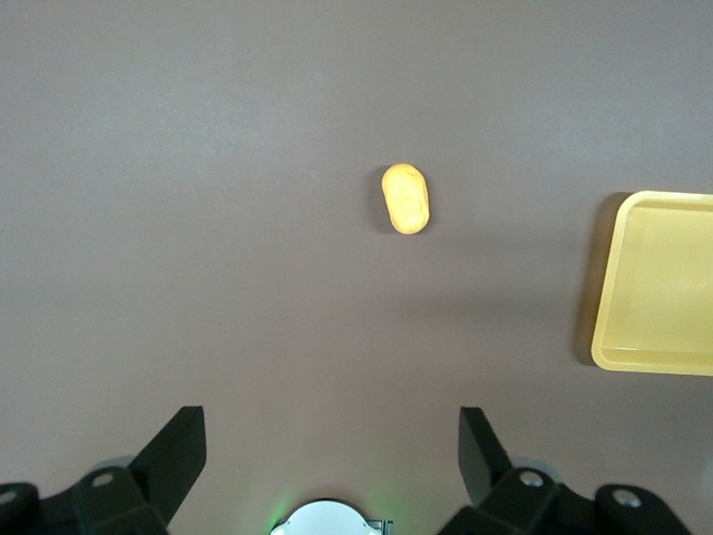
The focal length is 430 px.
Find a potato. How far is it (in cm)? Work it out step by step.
Position in the image: (406, 197)
Endpoints: (398, 164), (416, 233)
Apparent span = √((416 − 398)² + (233 − 164)²) = 71 px
True span ≈ 9.3 cm
Depth = focal length × true span / apparent span = 430 × 9.3 / 71 = 56.3 cm
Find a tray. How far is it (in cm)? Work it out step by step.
Position in the image: (658, 279)
Endpoints: (651, 372), (661, 192)
Apparent span = √((661 − 651)² + (372 − 192)²) = 180 px
True span ≈ 26.5 cm
Depth = focal length × true span / apparent span = 430 × 26.5 / 180 = 63.3 cm
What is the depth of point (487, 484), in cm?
11.7
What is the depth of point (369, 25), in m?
0.558
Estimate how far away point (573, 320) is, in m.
0.641
